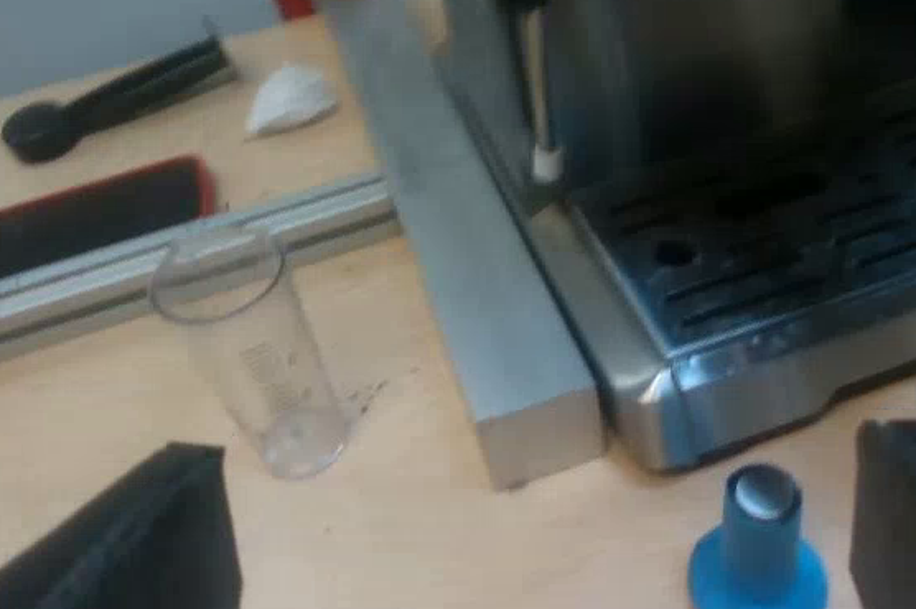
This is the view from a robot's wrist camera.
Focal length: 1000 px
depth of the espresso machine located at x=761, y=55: 46.0 cm.
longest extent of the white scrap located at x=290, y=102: 5.4 cm.
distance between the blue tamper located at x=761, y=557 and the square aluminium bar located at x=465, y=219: 21.3 cm.
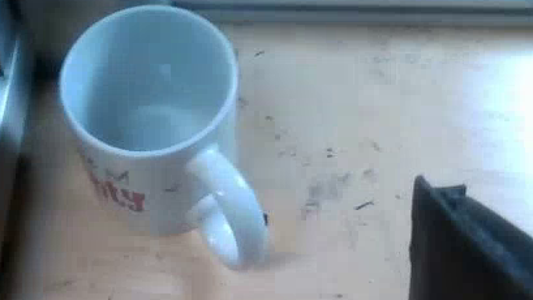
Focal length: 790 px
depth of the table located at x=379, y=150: 43.3 cm.
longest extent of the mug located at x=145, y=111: 11.7 cm.
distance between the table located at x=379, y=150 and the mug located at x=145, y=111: 12.9 cm.
